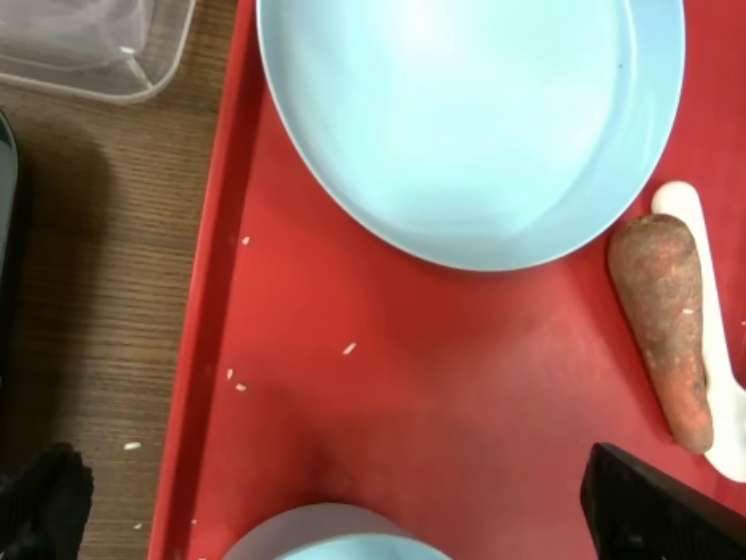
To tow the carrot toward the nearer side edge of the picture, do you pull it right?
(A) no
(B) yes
B

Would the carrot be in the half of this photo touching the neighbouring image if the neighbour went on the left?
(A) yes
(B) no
B

